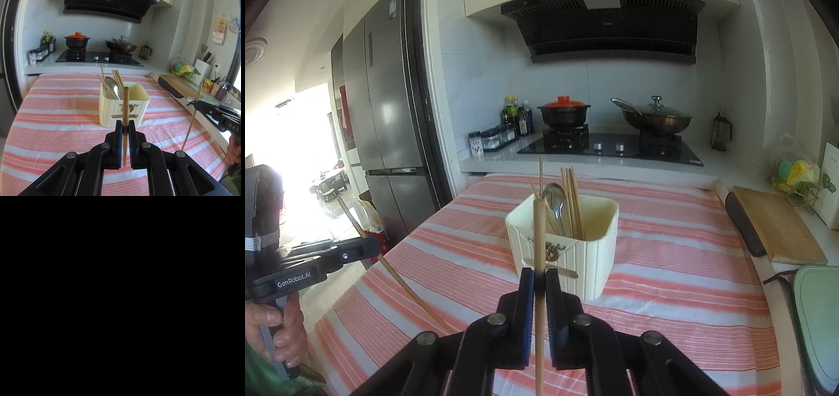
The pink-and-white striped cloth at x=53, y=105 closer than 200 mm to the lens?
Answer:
nope
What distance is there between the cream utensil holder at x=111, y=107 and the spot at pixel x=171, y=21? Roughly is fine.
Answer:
~1105 mm
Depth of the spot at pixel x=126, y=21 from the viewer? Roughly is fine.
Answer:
~1099 mm
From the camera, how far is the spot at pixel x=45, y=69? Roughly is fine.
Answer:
~622 mm
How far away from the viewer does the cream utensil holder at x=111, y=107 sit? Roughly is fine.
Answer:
~340 mm
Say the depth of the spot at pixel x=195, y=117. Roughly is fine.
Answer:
~508 mm
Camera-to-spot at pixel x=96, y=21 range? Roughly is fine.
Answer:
~1010 mm
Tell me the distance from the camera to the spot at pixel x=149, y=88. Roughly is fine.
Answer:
~723 mm
